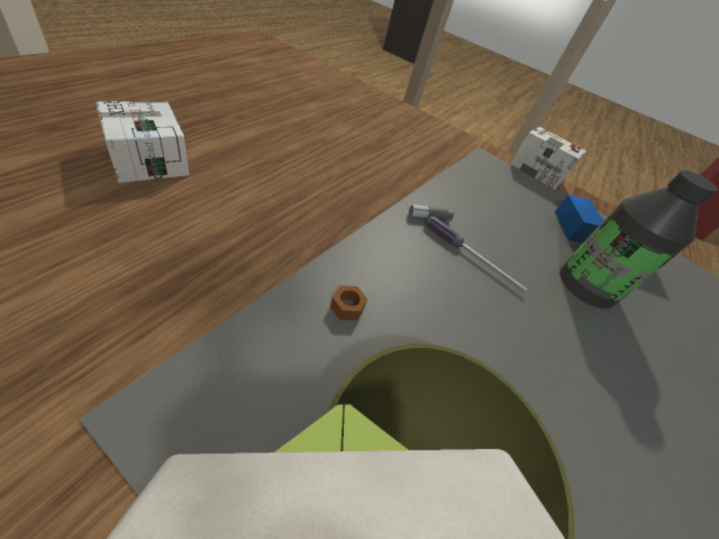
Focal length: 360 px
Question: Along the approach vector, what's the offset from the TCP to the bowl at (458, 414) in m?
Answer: Approximately 0.067 m.

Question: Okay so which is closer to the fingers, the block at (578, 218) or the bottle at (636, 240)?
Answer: My pick is the bottle.

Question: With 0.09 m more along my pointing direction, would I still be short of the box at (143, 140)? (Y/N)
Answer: Y.

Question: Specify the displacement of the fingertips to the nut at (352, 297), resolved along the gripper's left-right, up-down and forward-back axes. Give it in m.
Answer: 0.004 m to the right, 0.025 m up and 0.142 m forward from the fingertips.

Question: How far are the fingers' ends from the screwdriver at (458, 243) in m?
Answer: About 0.261 m.

